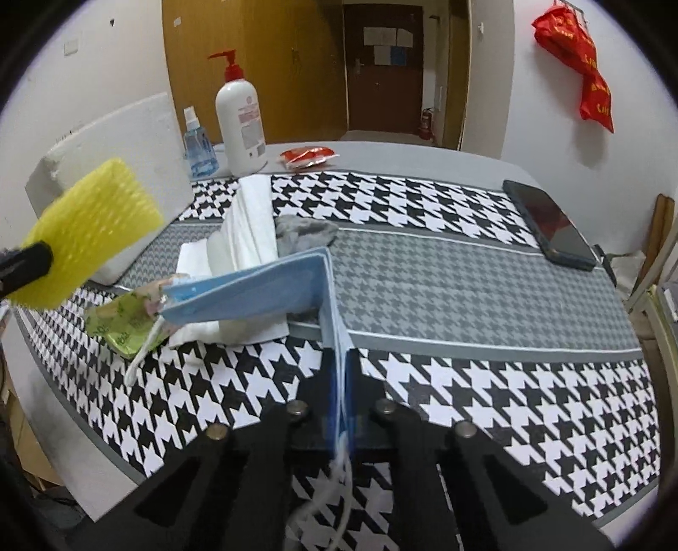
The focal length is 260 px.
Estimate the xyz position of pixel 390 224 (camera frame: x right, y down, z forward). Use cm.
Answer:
(4.6, -5.8, 22.8)

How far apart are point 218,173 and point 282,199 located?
0.189 m

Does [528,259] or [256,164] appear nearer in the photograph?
[528,259]

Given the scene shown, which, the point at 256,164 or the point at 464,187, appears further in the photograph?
the point at 256,164

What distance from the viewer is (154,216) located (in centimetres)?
11.3

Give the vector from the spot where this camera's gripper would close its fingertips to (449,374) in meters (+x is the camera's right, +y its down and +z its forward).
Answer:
(0.060, 0.011, 0.001)

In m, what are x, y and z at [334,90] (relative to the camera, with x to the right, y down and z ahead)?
(-0.057, -2.306, 2.376)

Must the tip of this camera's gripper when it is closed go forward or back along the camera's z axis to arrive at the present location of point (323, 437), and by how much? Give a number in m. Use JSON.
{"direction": "back", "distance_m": 0.060}

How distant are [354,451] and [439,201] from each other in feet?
0.855

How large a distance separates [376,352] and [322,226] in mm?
109

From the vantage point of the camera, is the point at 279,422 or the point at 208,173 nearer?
the point at 279,422

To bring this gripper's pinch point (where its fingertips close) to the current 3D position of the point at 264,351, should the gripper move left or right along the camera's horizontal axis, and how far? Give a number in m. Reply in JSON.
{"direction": "left", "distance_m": 0.045}

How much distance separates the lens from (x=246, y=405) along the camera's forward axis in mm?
123

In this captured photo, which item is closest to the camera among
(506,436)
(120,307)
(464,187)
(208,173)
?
(506,436)

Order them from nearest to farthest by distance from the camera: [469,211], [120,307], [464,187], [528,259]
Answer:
1. [120,307]
2. [528,259]
3. [469,211]
4. [464,187]

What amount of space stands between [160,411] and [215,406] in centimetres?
4.0

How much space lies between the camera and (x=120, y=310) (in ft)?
0.399

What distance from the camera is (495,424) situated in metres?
0.105

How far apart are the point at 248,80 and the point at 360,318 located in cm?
145.7

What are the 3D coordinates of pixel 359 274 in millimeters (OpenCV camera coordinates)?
(14, -10, 186)

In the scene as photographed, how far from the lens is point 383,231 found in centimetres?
22.1

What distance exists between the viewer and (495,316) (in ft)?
0.500

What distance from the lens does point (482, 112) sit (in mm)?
1102

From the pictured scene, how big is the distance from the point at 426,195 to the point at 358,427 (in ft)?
0.853

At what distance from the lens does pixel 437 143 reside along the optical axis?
2519 millimetres

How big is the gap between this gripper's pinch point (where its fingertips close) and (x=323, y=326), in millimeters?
25

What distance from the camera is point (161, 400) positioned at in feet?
0.399
